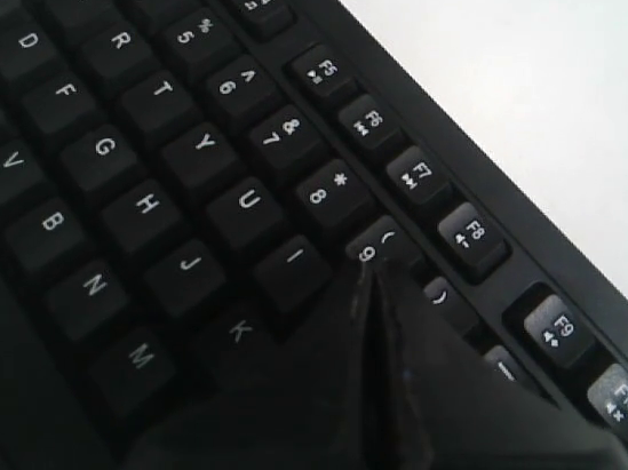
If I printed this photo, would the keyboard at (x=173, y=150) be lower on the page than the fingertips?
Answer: No.
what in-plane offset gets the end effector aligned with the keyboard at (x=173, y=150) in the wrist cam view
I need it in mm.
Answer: 49 mm to the left; 30 mm up.
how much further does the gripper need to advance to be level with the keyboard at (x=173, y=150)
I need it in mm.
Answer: 33 mm.
